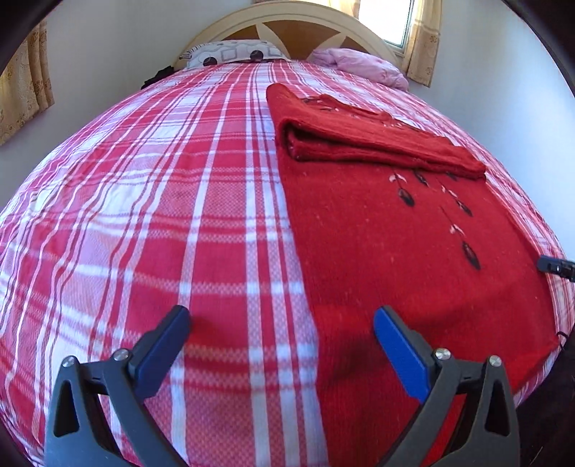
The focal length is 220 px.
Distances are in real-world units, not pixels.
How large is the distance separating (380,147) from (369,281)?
189 mm

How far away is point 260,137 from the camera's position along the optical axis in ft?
0.82

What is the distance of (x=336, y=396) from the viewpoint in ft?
0.28

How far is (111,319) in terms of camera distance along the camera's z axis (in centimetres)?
9.9

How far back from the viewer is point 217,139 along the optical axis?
0.24 metres

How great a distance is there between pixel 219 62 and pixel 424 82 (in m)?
1.65

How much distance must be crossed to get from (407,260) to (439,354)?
0.289 ft

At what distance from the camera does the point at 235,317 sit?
0.371 feet

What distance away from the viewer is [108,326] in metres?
0.10

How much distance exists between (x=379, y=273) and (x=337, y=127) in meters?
0.20

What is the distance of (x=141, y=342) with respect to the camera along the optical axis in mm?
71

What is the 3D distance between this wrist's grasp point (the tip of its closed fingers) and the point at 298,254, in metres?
0.03

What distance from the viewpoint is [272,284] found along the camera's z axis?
127 millimetres

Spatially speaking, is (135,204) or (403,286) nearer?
(403,286)

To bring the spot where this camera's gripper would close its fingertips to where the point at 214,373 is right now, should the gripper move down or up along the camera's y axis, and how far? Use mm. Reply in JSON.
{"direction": "down", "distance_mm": 29}

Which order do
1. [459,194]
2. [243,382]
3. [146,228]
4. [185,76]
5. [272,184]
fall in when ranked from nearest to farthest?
[243,382] → [146,228] → [272,184] → [459,194] → [185,76]

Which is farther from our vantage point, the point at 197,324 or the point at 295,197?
the point at 295,197

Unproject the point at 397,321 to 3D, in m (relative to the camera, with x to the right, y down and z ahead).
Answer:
(0.055, 0.036, 0.090)

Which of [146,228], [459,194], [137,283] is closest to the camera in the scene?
[137,283]

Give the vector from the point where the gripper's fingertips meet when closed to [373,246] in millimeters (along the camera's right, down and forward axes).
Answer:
(65, -34, 14)

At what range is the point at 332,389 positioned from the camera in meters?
0.09

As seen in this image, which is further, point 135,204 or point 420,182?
point 420,182

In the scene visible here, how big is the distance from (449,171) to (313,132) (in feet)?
0.73

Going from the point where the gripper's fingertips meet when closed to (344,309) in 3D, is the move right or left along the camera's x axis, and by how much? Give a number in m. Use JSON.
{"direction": "right", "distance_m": 0.034}

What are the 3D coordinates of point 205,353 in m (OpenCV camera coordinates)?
(-0.039, 0.056, 0.098)

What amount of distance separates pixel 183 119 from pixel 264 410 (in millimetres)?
385

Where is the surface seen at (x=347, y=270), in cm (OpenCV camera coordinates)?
(4.1, 1.6, 13.0)
